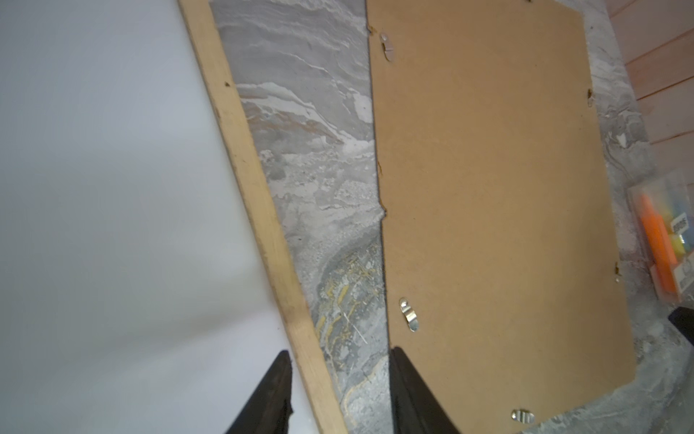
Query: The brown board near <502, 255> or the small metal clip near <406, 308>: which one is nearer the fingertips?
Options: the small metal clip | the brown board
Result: the small metal clip
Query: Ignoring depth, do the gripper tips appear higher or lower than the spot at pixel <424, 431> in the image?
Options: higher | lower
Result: higher
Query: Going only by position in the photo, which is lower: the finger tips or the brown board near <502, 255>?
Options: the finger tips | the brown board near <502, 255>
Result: the finger tips
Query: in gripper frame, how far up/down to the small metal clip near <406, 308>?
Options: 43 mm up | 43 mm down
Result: 43 mm down
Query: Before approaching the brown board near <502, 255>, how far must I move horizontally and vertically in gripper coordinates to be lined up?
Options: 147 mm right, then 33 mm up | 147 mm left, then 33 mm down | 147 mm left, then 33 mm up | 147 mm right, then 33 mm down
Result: 147 mm right, then 33 mm down
